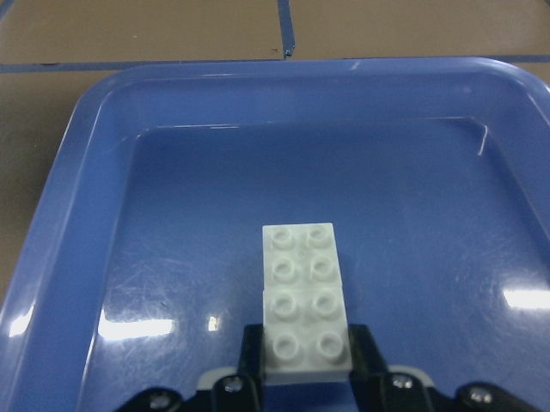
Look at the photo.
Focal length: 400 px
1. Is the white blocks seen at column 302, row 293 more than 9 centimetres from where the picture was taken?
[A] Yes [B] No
[A] Yes
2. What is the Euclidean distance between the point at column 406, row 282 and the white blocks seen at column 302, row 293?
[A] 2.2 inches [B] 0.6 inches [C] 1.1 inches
[A] 2.2 inches
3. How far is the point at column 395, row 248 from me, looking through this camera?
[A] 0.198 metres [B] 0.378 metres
[A] 0.198 metres
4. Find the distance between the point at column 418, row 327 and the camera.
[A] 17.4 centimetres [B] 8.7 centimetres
[A] 17.4 centimetres
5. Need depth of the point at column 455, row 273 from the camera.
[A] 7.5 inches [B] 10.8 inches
[A] 7.5 inches
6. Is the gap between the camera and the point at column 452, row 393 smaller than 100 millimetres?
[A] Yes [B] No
[B] No
